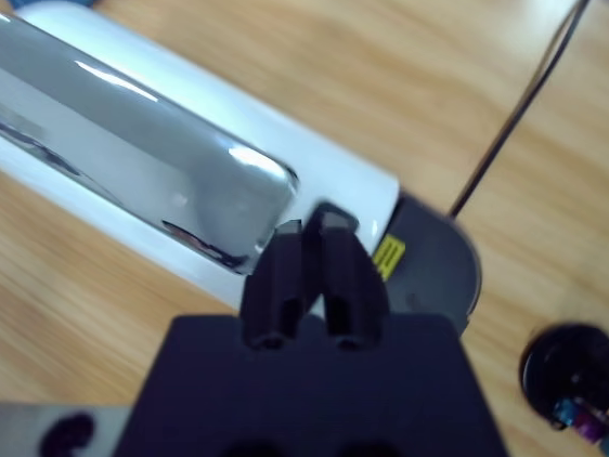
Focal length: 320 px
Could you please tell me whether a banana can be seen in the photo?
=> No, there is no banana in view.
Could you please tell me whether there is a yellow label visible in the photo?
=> Yes, there is a small yellow label.
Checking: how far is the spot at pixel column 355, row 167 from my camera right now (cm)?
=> 14.6 centimetres
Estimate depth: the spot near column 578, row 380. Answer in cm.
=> 31.3 centimetres
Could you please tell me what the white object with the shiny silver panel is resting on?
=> A light wooden surface.
